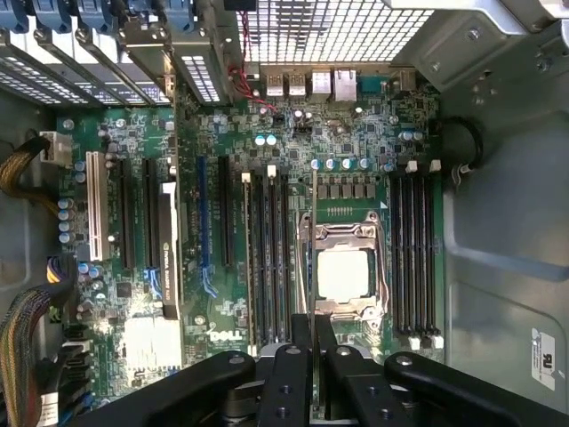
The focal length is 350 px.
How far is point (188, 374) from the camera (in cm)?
9.2
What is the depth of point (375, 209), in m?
0.30
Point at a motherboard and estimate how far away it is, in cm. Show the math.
Location: (216, 221)
Edge pixels: (62, 246), (441, 233)
Size in pixels = sqrt((441 - 62)^2 + (246 - 233)^2) = 379 px
Actual size: about 31.8 cm
Distance from the camera = focal length * actual size / size in pixels = 350 * 31.8 / 379 = 29.4 cm
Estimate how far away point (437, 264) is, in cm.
30.4
